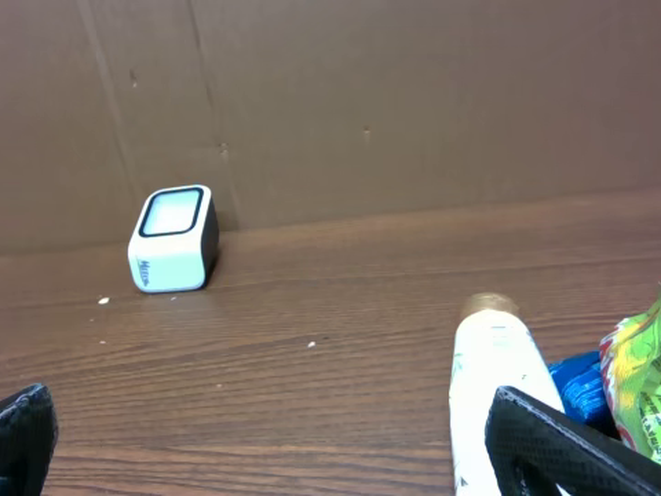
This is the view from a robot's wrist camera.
Question: Which way, and how far, should the hand shift sideways to be centered on the green packet, in inches? Tell me briefly.
Answer: Roughly 7.7 inches to the right for the green packet.

Question: After going 7 inches forward, am I still short of the green packet?
Answer: no

